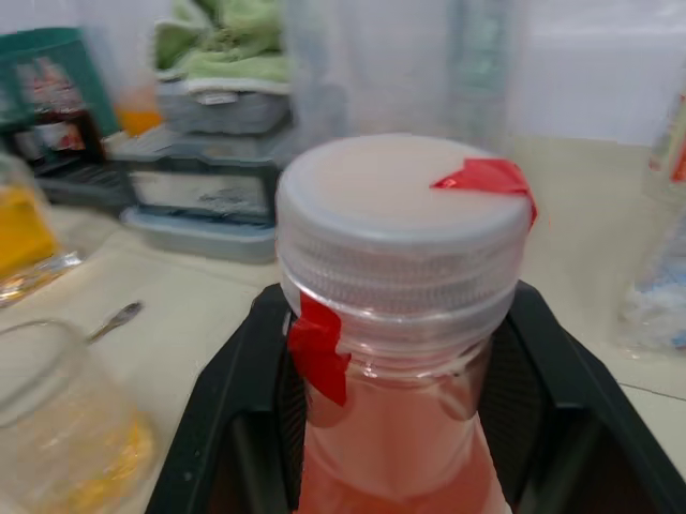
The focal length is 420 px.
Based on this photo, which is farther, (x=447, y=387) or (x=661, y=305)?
(x=661, y=305)

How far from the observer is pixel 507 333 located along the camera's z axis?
66 millimetres

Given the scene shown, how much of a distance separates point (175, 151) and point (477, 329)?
0.380 metres

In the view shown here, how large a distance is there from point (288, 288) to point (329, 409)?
0.074ft

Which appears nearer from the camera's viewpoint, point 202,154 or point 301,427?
point 301,427

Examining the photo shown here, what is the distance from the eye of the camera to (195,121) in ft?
1.332

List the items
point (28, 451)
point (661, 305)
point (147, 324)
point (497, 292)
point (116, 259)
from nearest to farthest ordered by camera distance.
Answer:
point (497, 292)
point (28, 451)
point (661, 305)
point (147, 324)
point (116, 259)

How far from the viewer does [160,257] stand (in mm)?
415

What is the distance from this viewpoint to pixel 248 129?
1.299 feet

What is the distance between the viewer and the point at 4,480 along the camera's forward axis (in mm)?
183

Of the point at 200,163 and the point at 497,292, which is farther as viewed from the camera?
the point at 200,163

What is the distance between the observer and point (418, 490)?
0.086m

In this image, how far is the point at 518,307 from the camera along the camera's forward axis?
69 millimetres

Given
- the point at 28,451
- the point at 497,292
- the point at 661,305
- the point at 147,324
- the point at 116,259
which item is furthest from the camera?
the point at 116,259

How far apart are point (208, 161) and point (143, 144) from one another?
9.3 centimetres

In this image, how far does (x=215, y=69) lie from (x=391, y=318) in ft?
1.215

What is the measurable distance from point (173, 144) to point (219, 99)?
2.73 inches

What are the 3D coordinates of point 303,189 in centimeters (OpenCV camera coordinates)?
(-0.6, -1.0, 6.3)

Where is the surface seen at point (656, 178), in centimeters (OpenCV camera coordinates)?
(31.6, -7.5, 41.9)

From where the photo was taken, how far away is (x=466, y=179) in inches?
2.54

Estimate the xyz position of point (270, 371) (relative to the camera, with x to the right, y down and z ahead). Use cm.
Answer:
(-1.0, 1.7, 5.8)

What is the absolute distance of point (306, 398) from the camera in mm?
73
